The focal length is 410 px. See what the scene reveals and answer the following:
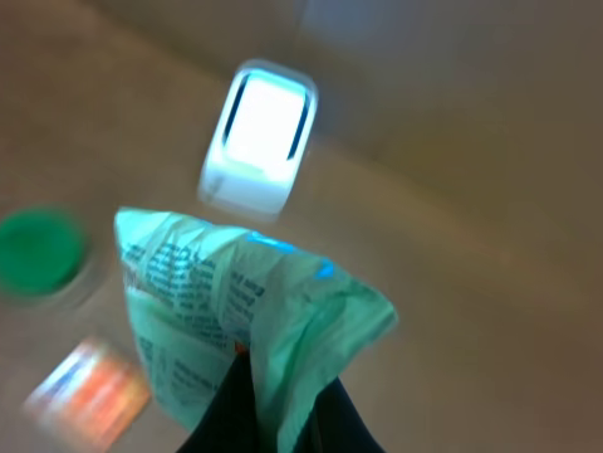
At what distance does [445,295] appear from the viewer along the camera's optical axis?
1.518 ft

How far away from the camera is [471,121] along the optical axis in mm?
424

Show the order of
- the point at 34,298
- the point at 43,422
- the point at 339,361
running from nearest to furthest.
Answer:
the point at 339,361, the point at 43,422, the point at 34,298

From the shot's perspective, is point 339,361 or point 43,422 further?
point 43,422

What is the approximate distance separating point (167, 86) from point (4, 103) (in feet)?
0.562

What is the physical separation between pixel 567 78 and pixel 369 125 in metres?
0.202

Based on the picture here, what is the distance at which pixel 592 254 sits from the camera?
0.518 meters

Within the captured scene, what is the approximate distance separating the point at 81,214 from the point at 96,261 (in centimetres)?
5.2

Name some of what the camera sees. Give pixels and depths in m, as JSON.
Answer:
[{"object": "lit white scanner", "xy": [259, 132], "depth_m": 0.399}, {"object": "pale green packet", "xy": [249, 308], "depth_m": 0.086}]

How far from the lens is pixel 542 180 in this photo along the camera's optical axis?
0.452 meters

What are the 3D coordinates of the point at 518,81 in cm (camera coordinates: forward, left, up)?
(36.6, -19.3, 12.9)

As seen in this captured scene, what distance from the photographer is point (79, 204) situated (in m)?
0.403

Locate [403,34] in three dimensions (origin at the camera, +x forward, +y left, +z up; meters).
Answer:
(0.375, -0.094, 0.176)

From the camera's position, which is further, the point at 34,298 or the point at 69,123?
the point at 69,123

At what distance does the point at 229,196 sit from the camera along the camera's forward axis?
0.443m

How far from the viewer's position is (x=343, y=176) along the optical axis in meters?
0.486

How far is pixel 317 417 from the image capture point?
0.065 metres

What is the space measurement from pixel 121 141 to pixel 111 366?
233 mm
